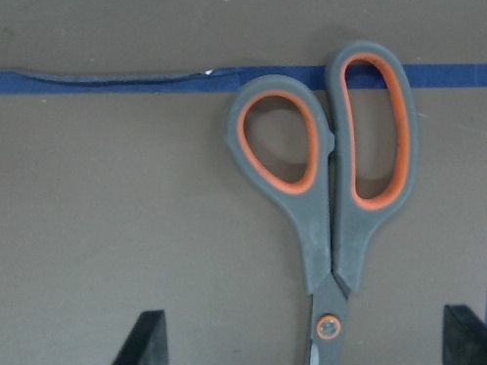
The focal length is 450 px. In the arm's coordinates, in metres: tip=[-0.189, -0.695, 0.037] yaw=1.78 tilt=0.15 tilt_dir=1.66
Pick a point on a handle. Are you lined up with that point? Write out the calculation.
Handle: pixel (360, 215)
Where the gripper would land: (282, 276)
Gap right in the picture ~ 0.031 m
Gap up in the picture ~ 0.027 m
Picture right, in the arm's axes = (cos(yaw), sin(yaw)) = (cos(1.78), sin(1.78)) = (-0.208, 0.978)
Picture up, in the arm's axes = (-sin(yaw), cos(yaw)) = (-0.978, -0.208)
Move = gap right * picture right + gap up * picture up = 0.031 * (-0.208, 0.978) + 0.027 * (-0.978, -0.208) = (-0.033, 0.025) m
Target = tip + move = (-0.189, -0.695) + (-0.033, 0.025) = (-0.222, -0.670) m
Length of the move = sqrt((-0.033)**2 + 0.025**2) = 0.041 m
Lined up (within 0.02 m)? 0.041 >= 0.02, so no
